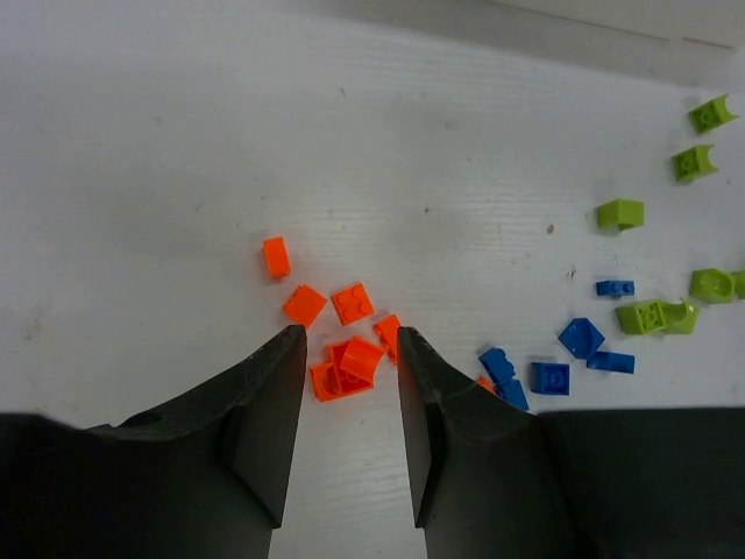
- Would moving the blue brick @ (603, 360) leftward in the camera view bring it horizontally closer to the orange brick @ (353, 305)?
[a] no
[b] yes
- b
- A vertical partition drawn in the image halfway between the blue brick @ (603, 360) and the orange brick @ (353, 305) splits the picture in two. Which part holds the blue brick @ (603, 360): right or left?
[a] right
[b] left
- a
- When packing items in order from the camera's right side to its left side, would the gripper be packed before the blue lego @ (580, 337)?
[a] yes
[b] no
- b
